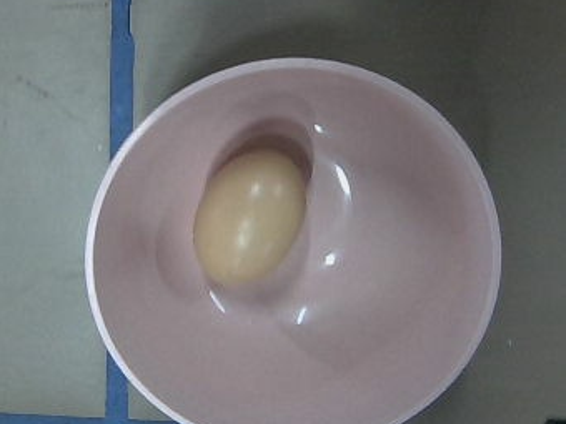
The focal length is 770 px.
**Question:** Roughly how long would you say the egg is (cm)? Reply in plain English.
**Answer:** About 5.9 cm.

**Question:** To grasp the egg, what opening width is needed (cm)? Reply in plain English.
**Answer:** I'd put it at 4.2 cm.

**Question:** Find the depth of the egg. In cm, please. Reply in plain English.
**Answer:** Its depth is about 31.2 cm.

**Question:** What's the camera's distance to the bowl (cm)? Reply in plain English.
**Answer:** The camera is 33.0 cm from the bowl.

